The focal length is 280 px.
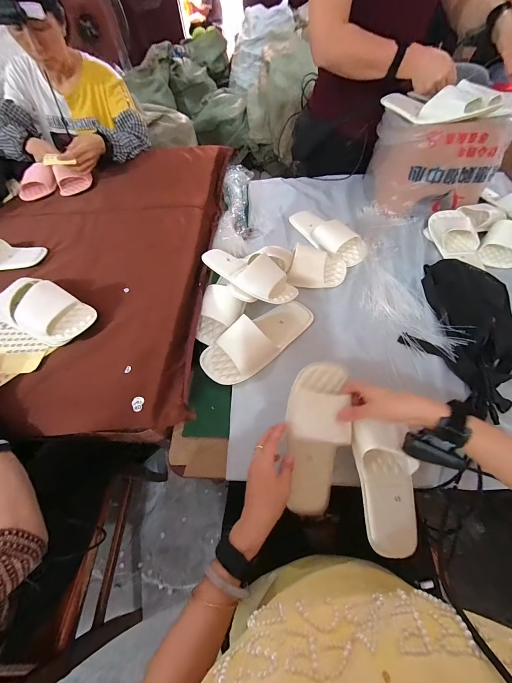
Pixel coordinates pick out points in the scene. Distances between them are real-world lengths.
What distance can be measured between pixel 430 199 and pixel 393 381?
56.5 cm

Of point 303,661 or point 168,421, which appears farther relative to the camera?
point 168,421

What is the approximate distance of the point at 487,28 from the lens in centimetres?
75.4

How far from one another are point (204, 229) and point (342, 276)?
0.385m

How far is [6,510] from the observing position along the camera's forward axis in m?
0.397

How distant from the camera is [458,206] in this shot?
78.9 centimetres

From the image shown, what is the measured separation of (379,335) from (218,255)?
1.326 ft

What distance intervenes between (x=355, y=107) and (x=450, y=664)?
112.6 cm

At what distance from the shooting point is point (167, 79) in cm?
204.8

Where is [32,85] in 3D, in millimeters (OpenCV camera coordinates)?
(-769, -882, 964)

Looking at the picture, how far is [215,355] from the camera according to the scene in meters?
0.600

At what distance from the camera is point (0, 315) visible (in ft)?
1.842

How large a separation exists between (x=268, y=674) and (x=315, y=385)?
0.322m

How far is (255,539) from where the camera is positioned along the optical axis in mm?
344

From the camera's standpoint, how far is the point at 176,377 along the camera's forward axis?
1.610ft

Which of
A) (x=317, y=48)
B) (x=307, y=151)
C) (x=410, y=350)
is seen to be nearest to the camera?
(x=410, y=350)

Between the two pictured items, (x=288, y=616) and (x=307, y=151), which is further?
(x=307, y=151)

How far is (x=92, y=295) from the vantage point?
57.6 centimetres

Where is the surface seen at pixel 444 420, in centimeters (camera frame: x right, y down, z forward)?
(23.7, 9.9, 35.2)

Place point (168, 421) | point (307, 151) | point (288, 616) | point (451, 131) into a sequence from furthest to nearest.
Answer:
point (307, 151)
point (451, 131)
point (168, 421)
point (288, 616)

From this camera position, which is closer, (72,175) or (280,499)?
(280,499)

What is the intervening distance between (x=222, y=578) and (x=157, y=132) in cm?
193.0

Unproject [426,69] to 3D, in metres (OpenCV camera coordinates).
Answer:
(0.417, -0.663, 0.682)
